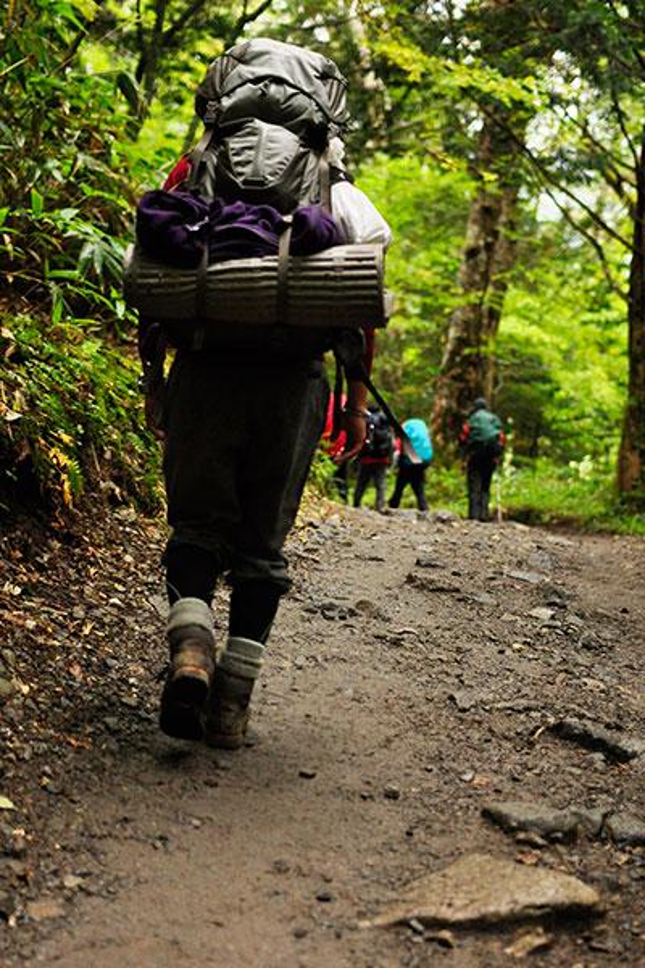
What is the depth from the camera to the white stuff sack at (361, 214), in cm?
298.0
